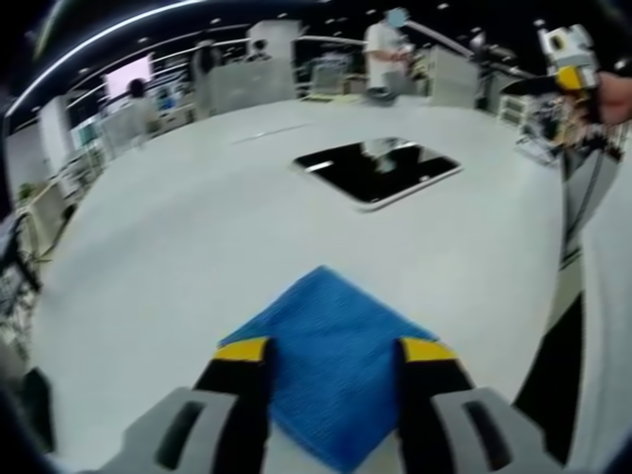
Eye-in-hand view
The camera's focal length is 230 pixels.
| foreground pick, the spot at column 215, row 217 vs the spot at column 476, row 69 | the spot at column 215, row 217 |
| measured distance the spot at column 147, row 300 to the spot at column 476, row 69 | 203.1 centimeters |
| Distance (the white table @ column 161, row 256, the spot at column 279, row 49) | 615.2 centimeters |
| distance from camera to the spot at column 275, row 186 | 27.9 centimeters |
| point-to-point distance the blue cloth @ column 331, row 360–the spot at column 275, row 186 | 21.9 centimeters |
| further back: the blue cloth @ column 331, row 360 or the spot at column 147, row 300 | the spot at column 147, row 300 |
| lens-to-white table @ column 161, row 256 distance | 19.3 centimeters |
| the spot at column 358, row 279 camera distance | 16.5 centimeters |
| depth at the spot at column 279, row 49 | 420.4 centimeters |
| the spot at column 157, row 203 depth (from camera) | 28.0 centimeters |
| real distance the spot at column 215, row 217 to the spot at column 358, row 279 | 16.8 centimeters |
